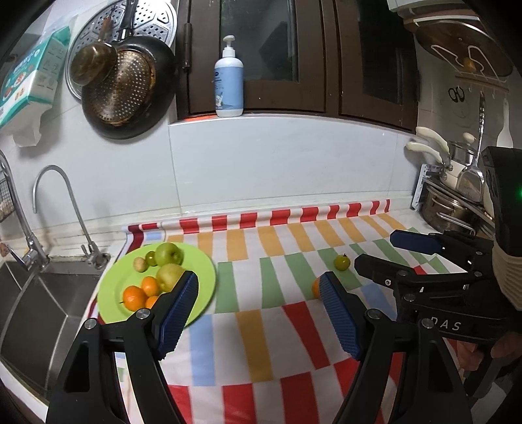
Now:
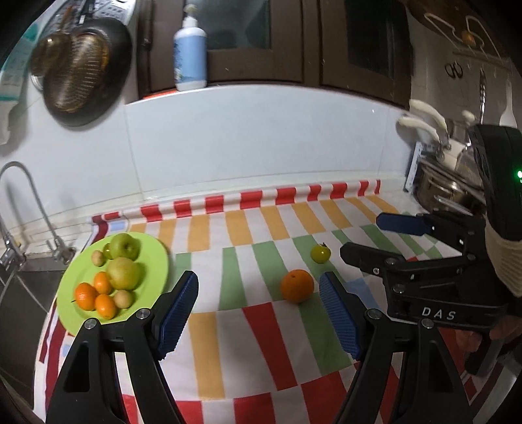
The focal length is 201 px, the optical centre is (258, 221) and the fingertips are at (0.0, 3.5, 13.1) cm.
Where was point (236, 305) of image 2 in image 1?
[276, 304]
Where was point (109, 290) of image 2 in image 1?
[158, 293]
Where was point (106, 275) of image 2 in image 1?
[156, 279]
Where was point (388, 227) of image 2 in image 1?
[401, 245]
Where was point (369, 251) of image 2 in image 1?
[381, 263]
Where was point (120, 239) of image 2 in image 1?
[167, 247]
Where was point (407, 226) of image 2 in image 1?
[420, 245]
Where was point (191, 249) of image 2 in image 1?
[231, 259]
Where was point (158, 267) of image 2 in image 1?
[203, 273]
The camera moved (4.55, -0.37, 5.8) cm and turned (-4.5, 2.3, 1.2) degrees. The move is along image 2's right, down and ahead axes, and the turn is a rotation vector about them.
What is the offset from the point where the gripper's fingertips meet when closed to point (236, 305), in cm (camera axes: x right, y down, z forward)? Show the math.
In image 1: (276, 304)
Lens distortion: too large to triangulate
Estimated depth ~ 23.4 cm
Right of the camera ~ -2.8 cm
Down from the camera ~ 10.4 cm
Offset = (right, down, depth) - fingertips = (-2.8, 10.4, 23.4) - (0.0, 3.5, 13.1) = (-2.8, 6.9, 10.3) cm
Between the fingers? no
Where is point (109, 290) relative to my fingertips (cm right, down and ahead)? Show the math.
In image 1: (158, 293)
Lens distortion: too large to triangulate
Estimated depth ~ 21.5 cm
Right of the camera ~ -21.2 cm
Down from the camera ~ 9.7 cm
Offset = (right, down, depth) - fingertips = (-21.2, 9.7, 21.5) - (0.0, 3.5, 13.1) = (-21.2, 6.2, 8.4) cm
Between the fingers? no
